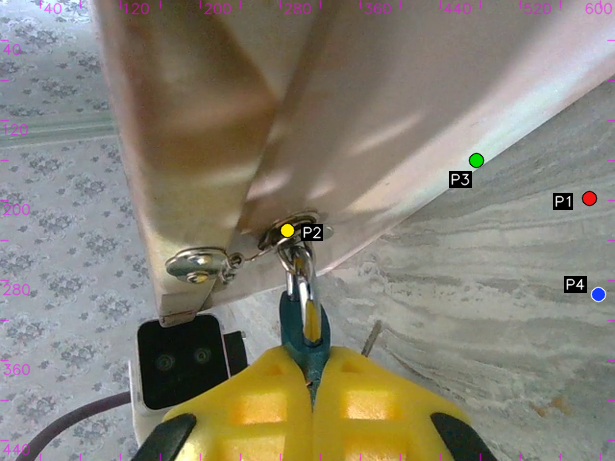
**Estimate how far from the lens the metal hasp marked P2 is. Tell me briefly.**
8.2 centimetres, roughly.

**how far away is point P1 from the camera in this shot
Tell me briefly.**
Roughly 7.8 centimetres from the viewpoint.

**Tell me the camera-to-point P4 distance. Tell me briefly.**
Looks like 8.1 centimetres.

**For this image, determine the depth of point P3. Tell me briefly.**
About 9.6 centimetres from the camera.

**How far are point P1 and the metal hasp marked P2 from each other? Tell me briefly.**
Around 6.4 centimetres.

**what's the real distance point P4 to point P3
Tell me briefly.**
Looks like 4.1 centimetres.

